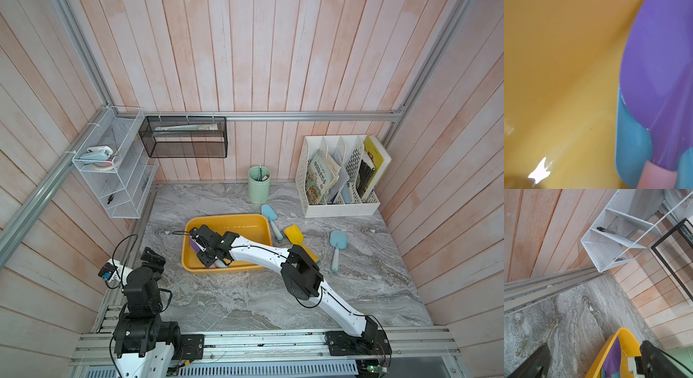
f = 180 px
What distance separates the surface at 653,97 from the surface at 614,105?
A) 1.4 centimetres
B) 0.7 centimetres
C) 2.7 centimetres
C
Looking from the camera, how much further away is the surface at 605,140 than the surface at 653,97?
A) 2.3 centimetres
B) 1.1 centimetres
A
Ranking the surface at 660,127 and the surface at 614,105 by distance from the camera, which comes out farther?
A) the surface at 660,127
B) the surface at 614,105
B
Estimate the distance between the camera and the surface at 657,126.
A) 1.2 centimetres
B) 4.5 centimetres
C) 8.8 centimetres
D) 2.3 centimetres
C
